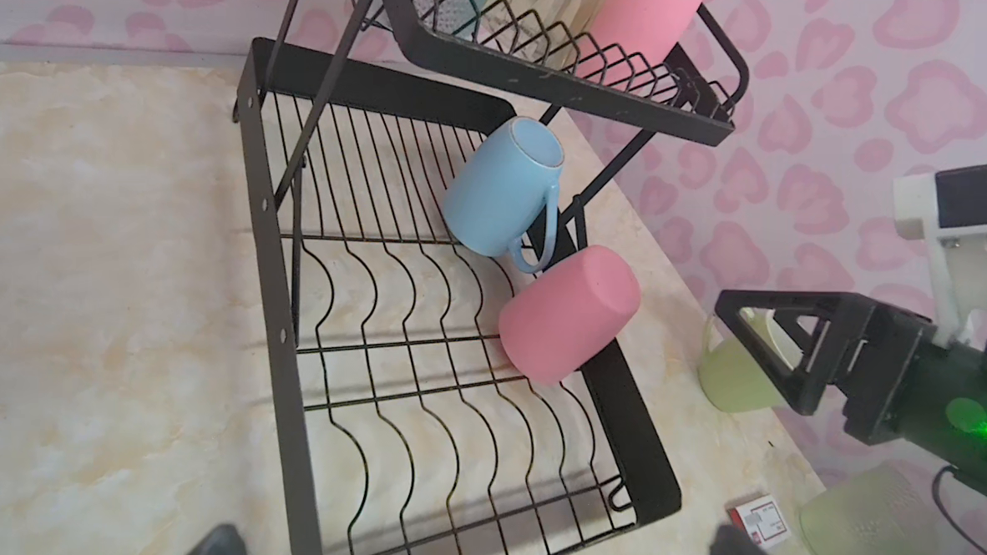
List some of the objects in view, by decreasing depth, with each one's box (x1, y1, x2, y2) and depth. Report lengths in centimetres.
1. light blue mug: [443, 117, 564, 273]; 47.1 cm
2. pink cup: [499, 245, 641, 385]; 42.8 cm

